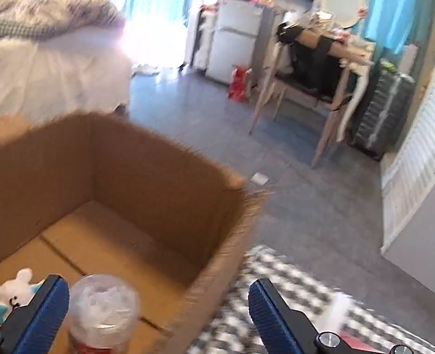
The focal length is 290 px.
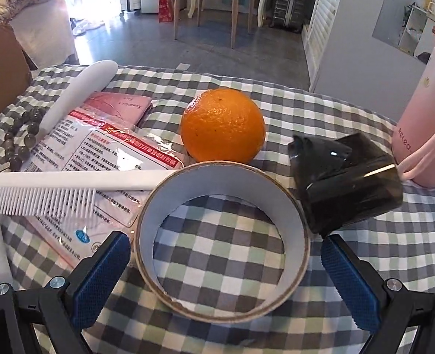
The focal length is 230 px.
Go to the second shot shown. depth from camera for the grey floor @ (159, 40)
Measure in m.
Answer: 1.45 m
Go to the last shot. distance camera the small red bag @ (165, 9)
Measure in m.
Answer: 1.67 m
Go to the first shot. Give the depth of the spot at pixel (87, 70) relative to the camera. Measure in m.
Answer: 1.19 m
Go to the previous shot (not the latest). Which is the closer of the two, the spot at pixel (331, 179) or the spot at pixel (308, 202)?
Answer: the spot at pixel (308, 202)
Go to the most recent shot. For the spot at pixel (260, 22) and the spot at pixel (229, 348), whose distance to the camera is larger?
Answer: the spot at pixel (260, 22)
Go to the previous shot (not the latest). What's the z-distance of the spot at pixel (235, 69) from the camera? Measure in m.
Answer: 2.14 m
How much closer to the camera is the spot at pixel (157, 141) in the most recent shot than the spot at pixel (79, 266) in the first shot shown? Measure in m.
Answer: 0.13 m
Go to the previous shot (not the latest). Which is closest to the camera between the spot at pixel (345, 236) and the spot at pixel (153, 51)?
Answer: the spot at pixel (345, 236)
